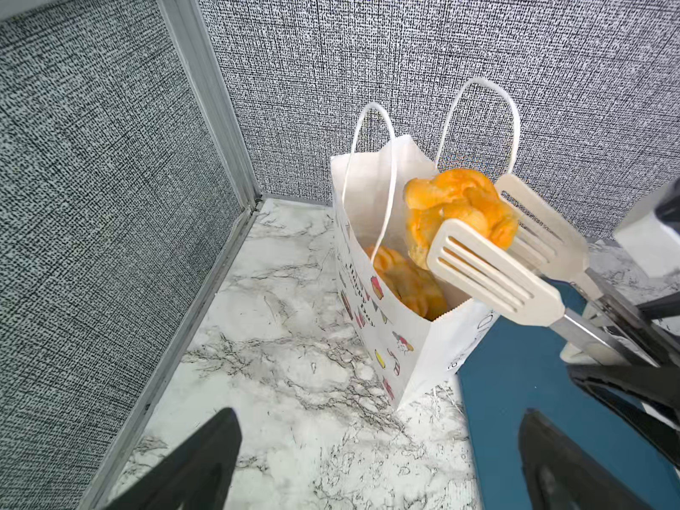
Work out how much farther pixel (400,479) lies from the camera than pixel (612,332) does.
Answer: approx. 6.6in
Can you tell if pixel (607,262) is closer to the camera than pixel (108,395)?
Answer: no
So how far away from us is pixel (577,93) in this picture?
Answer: approx. 16.7in
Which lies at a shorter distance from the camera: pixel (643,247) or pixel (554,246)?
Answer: pixel (643,247)
